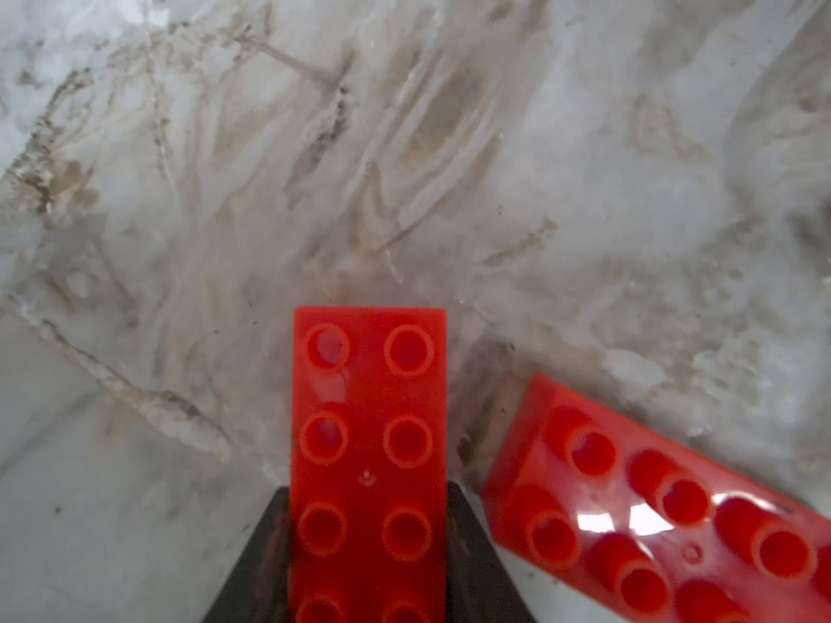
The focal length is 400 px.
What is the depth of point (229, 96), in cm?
11.1
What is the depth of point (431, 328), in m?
0.077
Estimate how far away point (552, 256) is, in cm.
9.6
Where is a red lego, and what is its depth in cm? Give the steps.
Pixel: (369, 367)
Opposite edges: (291, 464), (445, 465)
Span in pixels = √((445 − 291)² + (465 − 464)²) = 154 px
True span ≈ 2.9 cm
Distance = focal length × true span ÷ span in pixels = 400 × 2.9 ÷ 154 = 7.5 cm
